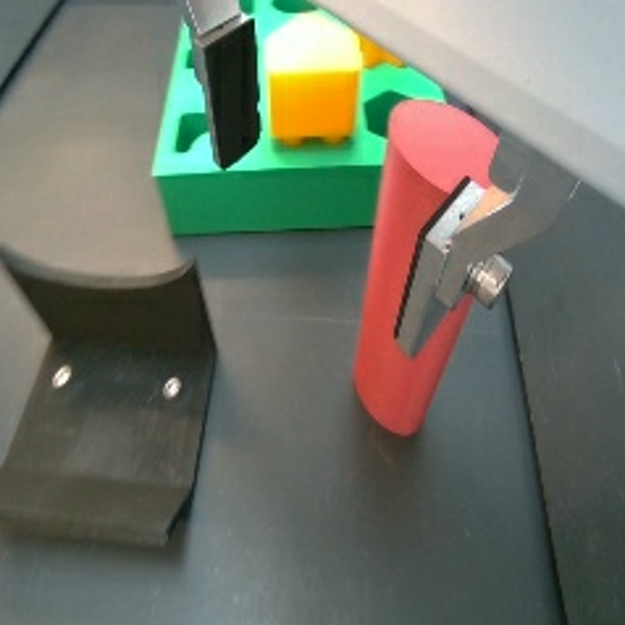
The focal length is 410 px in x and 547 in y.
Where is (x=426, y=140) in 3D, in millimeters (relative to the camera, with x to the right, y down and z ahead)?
(43, -49, 156)

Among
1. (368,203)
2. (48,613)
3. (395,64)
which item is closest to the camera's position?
(48,613)

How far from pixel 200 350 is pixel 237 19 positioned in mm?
176

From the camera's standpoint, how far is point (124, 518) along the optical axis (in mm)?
206

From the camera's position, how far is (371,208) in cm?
32.8

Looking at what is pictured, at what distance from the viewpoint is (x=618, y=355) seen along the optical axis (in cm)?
23.6

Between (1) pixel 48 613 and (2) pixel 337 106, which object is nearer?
(1) pixel 48 613

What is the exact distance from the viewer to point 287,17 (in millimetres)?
392

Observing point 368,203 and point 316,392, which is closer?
point 316,392

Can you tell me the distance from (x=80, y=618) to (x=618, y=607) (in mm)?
271

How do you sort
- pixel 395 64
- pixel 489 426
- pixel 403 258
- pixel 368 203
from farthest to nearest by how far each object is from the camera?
pixel 395 64
pixel 368 203
pixel 489 426
pixel 403 258

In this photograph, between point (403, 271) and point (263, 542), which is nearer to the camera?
point (403, 271)

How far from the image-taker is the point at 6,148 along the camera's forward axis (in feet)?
1.257

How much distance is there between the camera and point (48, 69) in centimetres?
44.3

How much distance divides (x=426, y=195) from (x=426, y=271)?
3.6cm

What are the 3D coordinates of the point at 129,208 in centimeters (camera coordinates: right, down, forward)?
(-15.9, -6.8, 34.9)

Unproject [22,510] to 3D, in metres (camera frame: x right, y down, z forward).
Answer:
(-0.149, 0.077, 0.204)

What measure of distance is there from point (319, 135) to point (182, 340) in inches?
5.74

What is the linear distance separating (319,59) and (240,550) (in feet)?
0.771

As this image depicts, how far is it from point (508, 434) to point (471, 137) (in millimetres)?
166

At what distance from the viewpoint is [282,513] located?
0.241 meters

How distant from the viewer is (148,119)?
1.325ft

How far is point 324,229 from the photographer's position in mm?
340
